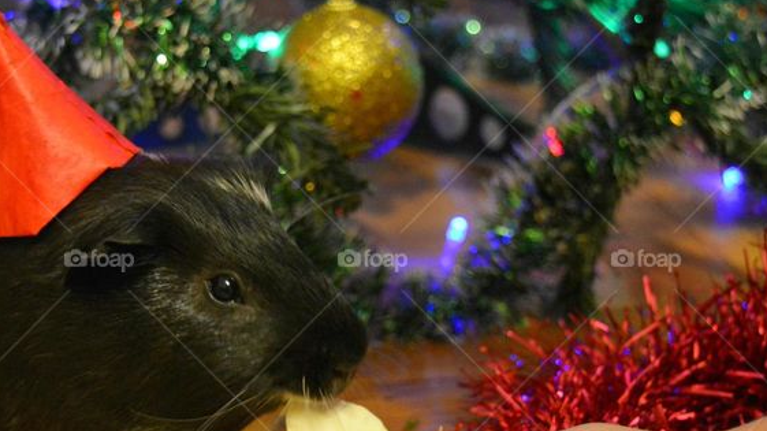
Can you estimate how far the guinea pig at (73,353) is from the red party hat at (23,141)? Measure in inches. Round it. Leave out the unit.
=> 3
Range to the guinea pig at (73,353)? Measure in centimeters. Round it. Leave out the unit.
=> 61
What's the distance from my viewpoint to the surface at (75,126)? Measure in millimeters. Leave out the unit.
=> 616
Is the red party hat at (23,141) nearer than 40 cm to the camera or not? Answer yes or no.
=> no
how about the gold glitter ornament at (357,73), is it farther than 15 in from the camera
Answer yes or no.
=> yes
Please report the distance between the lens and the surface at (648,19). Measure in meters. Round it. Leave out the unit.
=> 0.80
